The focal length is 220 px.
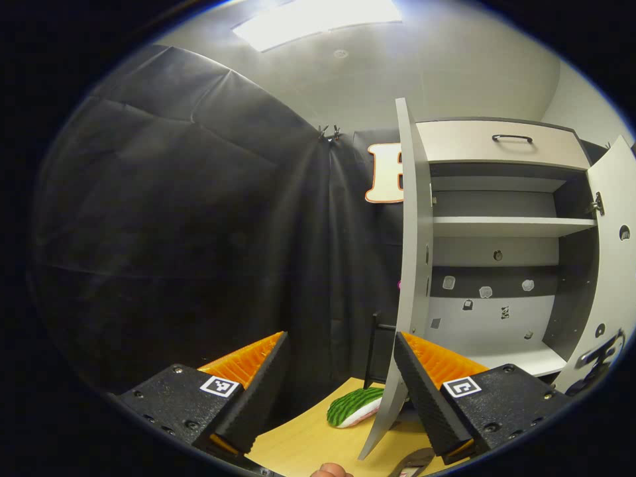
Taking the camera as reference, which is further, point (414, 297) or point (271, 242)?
point (271, 242)

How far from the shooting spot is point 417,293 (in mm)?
211

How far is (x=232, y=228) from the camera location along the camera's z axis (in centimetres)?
53.9

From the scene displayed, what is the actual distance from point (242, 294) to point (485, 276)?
74.3 centimetres

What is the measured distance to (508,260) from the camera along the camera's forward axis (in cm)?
46.1

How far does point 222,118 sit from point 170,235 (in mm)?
372

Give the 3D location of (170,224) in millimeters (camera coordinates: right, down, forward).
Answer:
(-323, -36, 382)

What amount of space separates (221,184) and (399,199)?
59.0cm

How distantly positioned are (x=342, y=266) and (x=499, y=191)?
0.682 metres

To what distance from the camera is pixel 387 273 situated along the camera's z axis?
0.742 m

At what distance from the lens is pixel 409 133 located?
218 mm

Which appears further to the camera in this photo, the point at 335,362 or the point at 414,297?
the point at 335,362

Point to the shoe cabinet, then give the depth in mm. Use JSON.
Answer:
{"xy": [503, 252], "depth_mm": 476}

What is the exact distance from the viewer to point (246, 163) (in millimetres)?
563

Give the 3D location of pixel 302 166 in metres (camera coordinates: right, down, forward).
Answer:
(-0.069, -0.329, 0.816)

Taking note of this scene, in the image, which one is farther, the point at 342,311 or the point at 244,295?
the point at 342,311

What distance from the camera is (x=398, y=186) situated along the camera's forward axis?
0.725 meters

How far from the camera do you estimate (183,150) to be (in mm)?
383
